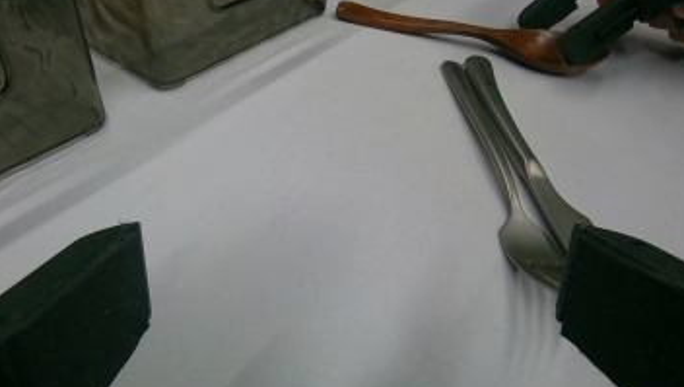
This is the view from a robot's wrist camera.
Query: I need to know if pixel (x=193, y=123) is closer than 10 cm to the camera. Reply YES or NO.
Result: NO
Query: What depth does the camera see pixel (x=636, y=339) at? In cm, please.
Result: roughly 7.2 cm
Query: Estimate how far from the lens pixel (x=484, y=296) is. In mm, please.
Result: roughly 161 mm
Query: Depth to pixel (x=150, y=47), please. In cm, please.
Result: roughly 19.8 cm
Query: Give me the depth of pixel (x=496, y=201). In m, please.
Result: roughly 0.199 m
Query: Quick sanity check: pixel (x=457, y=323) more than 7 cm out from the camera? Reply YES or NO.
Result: YES
